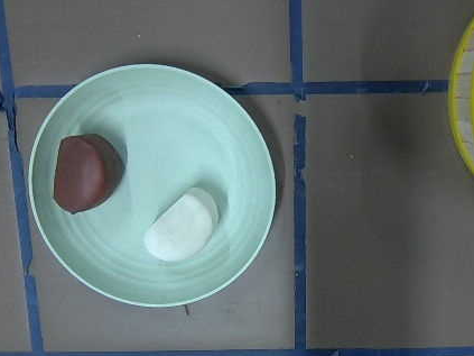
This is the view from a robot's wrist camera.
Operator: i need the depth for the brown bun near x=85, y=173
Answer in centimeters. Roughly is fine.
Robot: 40 centimeters
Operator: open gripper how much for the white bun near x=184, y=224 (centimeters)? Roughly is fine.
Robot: 4 centimeters
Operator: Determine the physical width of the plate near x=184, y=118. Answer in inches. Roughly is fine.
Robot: 8 inches
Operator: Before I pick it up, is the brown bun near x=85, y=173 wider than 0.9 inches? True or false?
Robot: true
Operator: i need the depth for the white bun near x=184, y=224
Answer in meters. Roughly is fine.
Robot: 0.41 meters
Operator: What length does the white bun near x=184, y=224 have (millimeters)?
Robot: 64 millimeters
